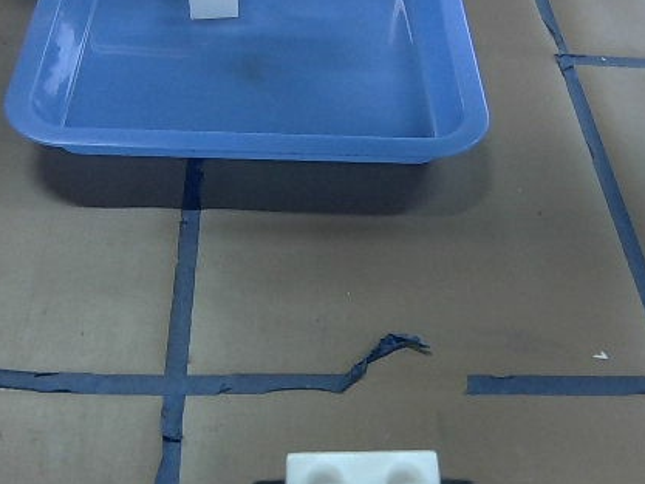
Question: In three-dimensional space, how far apart are point [163, 112] and point [583, 300]?
Answer: 262 mm.

Question: Point [105, 254] and point [276, 449]: distance?
Answer: 136 mm.

Question: I'm trying to tell which is farther from the camera, point [163, 112] or point [583, 300].
Answer: Point [163, 112].

Question: From the camera, how far is point [273, 251]?
Answer: 376 mm.

